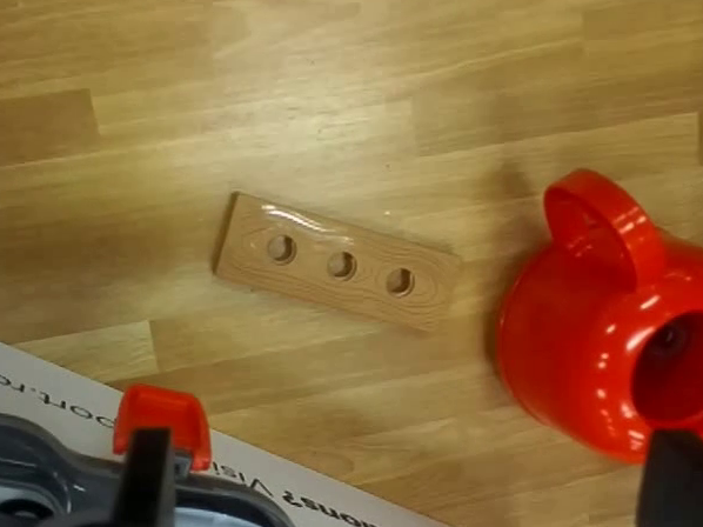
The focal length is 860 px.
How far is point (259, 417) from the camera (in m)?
0.432
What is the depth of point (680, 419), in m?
0.383
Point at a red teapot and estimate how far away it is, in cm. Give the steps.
Pixel: (602, 338)
Edges: (563, 432), (690, 244)
Span in pixels = √((690 − 563)² + (432 − 244)²) = 227 px
Actual span ≈ 9.9 cm
Distance = focal length × actual span / span in pixels = 860 × 9.9 / 227 = 37.5 cm
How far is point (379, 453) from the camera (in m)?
0.448
